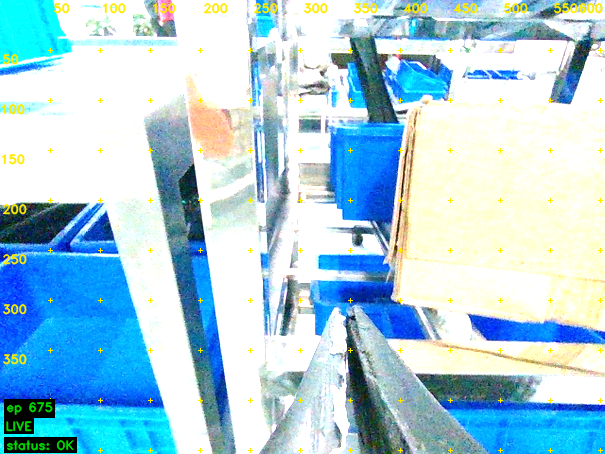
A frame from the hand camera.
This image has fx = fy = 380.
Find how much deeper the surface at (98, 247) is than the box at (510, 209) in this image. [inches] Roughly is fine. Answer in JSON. {"value_in": 17}
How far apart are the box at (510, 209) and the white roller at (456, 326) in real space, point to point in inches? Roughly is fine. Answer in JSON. {"value_in": 5}
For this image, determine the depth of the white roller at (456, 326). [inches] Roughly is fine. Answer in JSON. {"value_in": 15}
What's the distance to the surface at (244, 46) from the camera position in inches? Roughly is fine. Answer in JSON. {"value_in": 8}
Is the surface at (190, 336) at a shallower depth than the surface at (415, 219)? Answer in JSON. {"value": true}
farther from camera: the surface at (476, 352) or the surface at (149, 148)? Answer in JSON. {"value": "surface at (476, 352)"}
